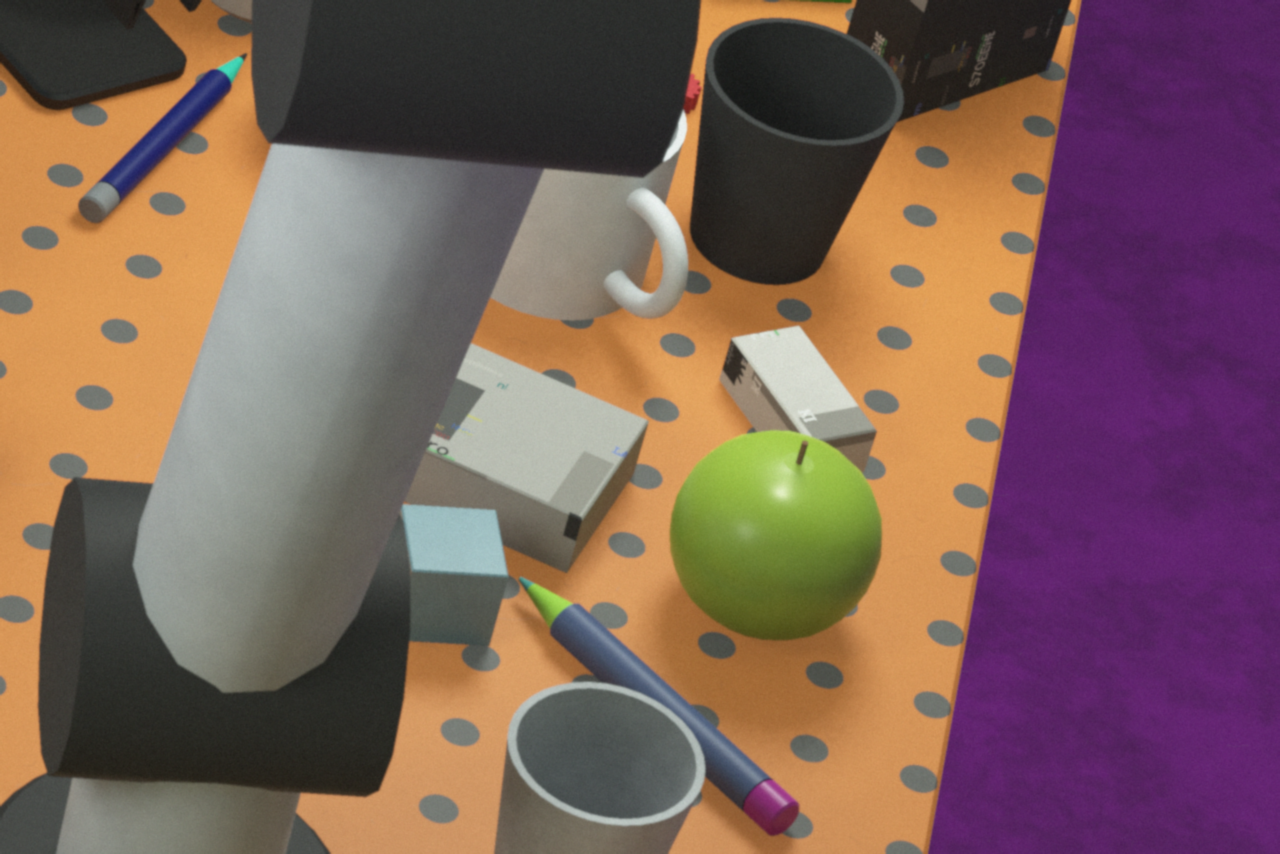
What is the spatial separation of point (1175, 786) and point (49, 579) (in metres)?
1.752

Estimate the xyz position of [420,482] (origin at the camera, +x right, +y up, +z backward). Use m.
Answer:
(-0.083, -0.021, -2.221)

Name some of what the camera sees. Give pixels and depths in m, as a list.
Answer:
- box (795, 392): 2.294 m

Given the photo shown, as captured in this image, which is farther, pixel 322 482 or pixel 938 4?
pixel 938 4

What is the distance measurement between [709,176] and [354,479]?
1.980 feet

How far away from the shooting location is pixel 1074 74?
4161mm

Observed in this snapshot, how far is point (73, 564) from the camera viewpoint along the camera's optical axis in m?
1.903

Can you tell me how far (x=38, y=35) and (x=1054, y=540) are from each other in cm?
149.3

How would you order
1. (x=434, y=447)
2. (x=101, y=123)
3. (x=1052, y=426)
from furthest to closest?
(x=1052, y=426) > (x=101, y=123) > (x=434, y=447)

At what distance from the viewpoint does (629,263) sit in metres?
2.329

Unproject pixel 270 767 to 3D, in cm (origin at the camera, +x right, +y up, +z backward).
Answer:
(-12.0, -11.1, -190.8)

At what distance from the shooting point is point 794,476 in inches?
85.70

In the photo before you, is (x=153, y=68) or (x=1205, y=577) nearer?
(x=153, y=68)

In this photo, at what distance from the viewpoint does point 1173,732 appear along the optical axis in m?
3.654

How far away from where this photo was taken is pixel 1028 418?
3857 mm

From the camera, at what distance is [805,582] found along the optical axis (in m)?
2.171

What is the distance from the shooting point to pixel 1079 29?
4.204 metres

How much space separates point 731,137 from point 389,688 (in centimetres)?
49.3
